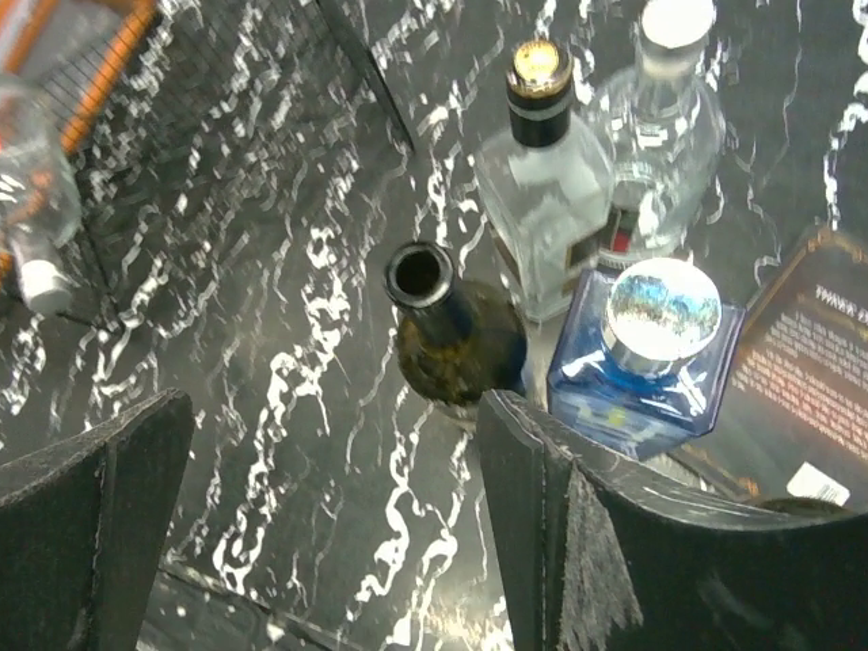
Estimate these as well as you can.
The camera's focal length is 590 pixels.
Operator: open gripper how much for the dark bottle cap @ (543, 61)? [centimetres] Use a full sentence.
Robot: Edge to edge, the dark bottle cap @ (543, 61) spans 2.8 cm.
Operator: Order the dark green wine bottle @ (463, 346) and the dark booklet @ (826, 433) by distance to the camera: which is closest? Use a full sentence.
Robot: Of the two, the dark green wine bottle @ (463, 346) and the dark booklet @ (826, 433), the one nearest the camera is the dark green wine bottle.
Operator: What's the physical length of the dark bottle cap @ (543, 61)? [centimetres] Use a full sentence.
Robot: The maximum extent of the dark bottle cap @ (543, 61) is roughly 5.0 cm.
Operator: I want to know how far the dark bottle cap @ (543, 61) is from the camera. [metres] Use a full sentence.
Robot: The depth of the dark bottle cap @ (543, 61) is 0.255 m.
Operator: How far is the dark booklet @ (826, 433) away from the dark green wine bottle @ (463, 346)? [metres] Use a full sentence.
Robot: The real-world distance between the dark booklet @ (826, 433) and the dark green wine bottle @ (463, 346) is approximately 0.310 m.
